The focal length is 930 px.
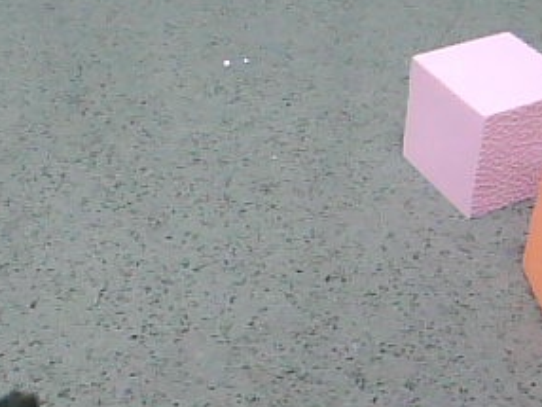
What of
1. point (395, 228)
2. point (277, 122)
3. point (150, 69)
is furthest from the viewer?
point (150, 69)

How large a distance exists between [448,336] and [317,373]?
0.060 m

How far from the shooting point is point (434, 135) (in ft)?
1.505

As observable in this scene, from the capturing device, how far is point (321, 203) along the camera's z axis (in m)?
0.464

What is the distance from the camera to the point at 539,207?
1.293ft

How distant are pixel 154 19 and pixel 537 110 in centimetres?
28.7

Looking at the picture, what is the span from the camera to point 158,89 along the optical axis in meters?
0.552

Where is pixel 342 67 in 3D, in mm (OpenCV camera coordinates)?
(44, -83, 574)

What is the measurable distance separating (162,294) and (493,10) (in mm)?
347

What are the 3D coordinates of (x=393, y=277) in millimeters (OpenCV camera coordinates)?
(56, 34, 419)

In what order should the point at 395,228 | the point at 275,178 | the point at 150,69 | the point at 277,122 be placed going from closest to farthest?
the point at 395,228, the point at 275,178, the point at 277,122, the point at 150,69

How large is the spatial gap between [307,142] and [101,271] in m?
0.143

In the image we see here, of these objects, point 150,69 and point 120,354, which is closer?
point 120,354

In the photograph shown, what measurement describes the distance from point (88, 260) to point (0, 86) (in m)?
0.169

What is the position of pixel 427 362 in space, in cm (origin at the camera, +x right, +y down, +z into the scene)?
(6.4, 6.6, 37.7)

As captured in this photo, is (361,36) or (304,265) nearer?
(304,265)

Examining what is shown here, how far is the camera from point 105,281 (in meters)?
0.420

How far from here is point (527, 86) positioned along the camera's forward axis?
437 millimetres

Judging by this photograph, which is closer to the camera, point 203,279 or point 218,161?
point 203,279

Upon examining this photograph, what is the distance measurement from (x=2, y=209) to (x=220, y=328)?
5.36 inches

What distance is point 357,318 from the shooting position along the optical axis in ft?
1.305

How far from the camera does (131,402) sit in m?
0.364

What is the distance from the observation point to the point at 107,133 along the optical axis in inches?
20.31
